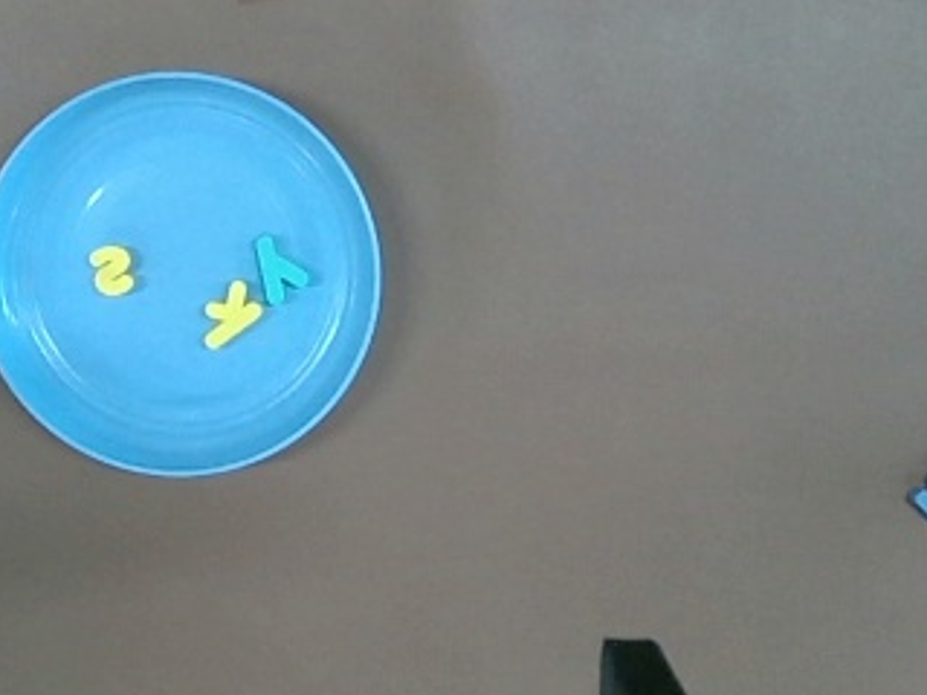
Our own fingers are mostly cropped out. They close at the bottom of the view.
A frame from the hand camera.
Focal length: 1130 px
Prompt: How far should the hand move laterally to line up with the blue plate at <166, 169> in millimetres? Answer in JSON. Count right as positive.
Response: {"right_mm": -79}

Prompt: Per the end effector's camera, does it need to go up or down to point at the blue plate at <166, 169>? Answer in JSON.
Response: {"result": "up"}

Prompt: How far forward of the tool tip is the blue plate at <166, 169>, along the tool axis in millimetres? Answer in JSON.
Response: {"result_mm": 401}

